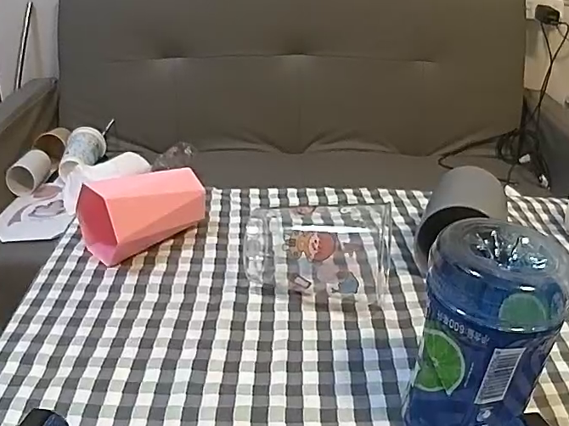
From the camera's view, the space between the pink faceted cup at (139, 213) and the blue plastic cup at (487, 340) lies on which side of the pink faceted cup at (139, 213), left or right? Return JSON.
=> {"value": "right"}
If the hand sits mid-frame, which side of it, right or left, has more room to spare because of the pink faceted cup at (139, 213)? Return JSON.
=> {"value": "right"}
